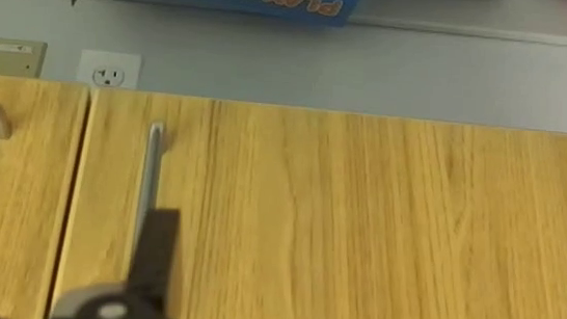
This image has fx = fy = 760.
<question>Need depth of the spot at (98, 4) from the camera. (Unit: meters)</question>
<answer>0.867 m.</answer>
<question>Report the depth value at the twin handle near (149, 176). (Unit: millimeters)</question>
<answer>338 mm.</answer>
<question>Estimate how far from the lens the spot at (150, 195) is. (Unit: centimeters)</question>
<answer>33.5 cm.</answer>
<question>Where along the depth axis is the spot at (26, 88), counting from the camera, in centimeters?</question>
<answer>38.3 cm.</answer>
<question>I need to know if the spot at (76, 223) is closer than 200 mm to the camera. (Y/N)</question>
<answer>N.</answer>
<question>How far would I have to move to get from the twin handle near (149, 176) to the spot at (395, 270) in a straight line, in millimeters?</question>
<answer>121 mm.</answer>
